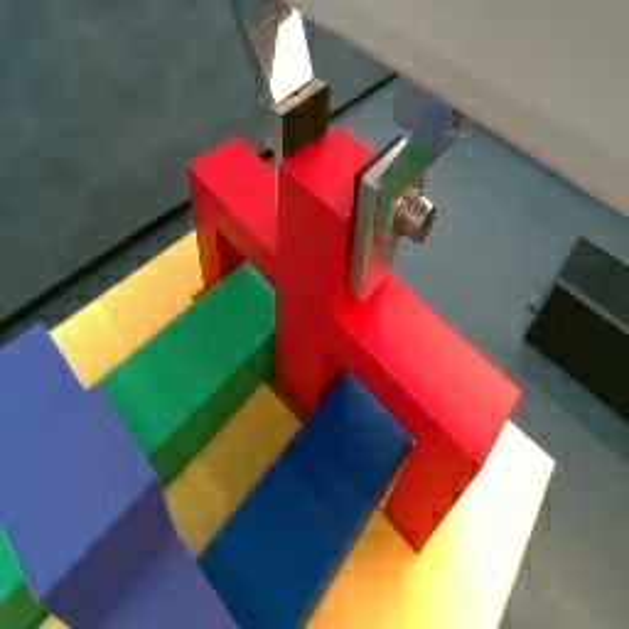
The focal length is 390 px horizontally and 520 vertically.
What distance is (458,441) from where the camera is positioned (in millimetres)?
116

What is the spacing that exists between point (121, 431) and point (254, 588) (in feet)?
0.202

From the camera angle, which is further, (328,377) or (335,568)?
(328,377)

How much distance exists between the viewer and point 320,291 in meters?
0.136

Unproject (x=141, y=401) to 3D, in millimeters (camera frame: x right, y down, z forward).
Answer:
(-70, 27, 161)

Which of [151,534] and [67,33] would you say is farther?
[67,33]

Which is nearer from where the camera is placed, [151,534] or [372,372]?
[151,534]

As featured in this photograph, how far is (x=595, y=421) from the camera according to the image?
27.7 centimetres

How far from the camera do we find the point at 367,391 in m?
0.174

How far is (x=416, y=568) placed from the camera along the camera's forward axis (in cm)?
16.3

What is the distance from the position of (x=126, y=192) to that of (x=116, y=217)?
0.018 m

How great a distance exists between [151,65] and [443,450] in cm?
33.2

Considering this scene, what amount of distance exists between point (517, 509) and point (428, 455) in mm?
86

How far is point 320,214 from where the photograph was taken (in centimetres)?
12.0

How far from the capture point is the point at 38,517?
0.091 m

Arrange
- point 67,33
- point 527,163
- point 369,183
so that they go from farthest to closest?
point 527,163, point 67,33, point 369,183

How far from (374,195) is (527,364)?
252mm

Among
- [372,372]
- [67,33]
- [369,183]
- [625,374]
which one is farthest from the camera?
[67,33]

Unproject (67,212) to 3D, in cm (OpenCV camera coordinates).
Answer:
(-18.1, -5.9, 28.8)

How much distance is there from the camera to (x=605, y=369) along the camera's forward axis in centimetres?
27.6

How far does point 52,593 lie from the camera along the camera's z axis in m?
0.086

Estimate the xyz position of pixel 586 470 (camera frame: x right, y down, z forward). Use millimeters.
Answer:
(188, 77, 256)

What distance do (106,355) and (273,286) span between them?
105mm
